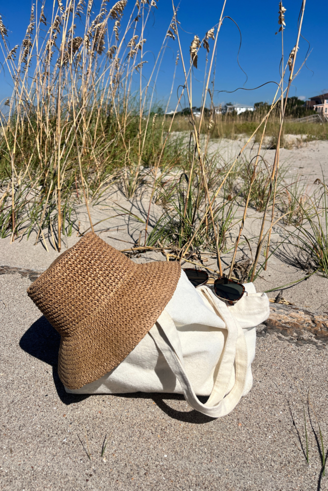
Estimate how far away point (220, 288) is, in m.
1.322
